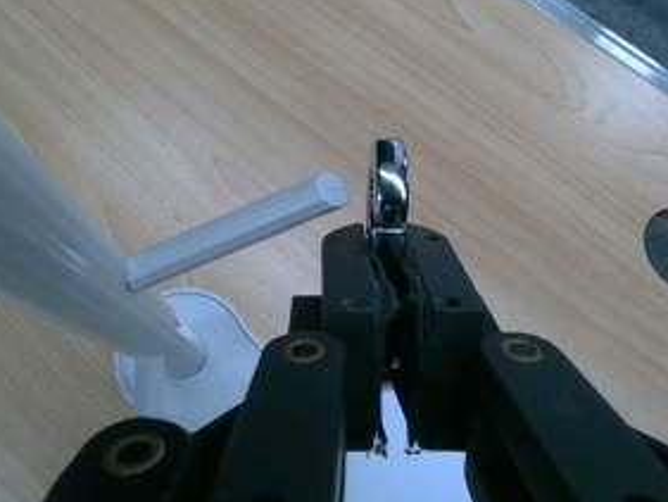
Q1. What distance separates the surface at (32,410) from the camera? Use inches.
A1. 9.0 in

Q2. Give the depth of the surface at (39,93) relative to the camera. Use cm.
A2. 27.3 cm

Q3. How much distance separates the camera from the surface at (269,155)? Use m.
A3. 0.273 m

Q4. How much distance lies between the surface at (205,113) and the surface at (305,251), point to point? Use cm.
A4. 9.4 cm

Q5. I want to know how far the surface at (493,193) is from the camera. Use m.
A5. 0.278 m

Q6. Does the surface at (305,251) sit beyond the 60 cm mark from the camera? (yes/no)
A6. no

